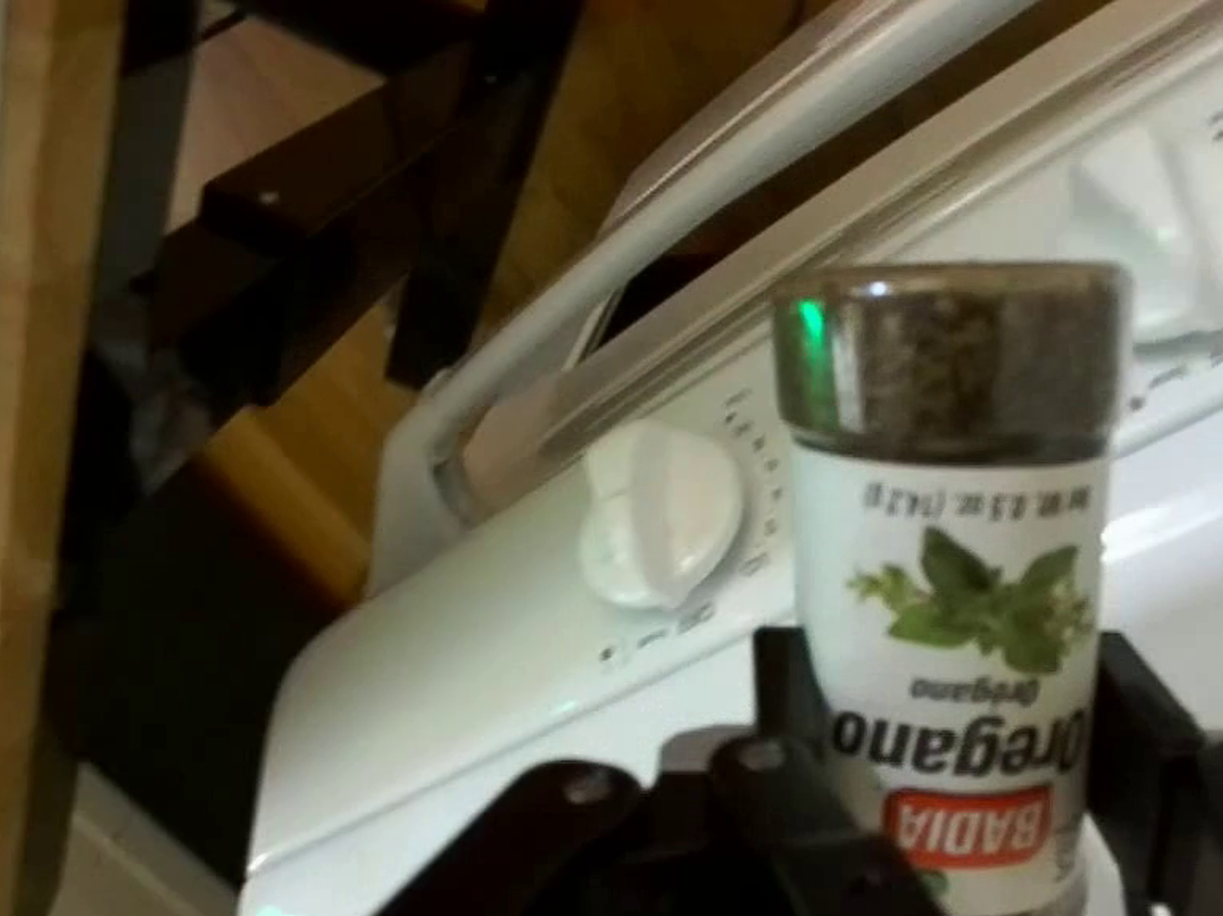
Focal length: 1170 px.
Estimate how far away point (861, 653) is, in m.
0.143
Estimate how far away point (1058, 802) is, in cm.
14.7
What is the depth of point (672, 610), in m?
0.298
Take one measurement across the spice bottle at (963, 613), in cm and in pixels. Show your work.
True size ≈ 3.7 cm
Endpoints: (798, 613), (1096, 613)
Size in pixels = 1096 - 798 = 298 px
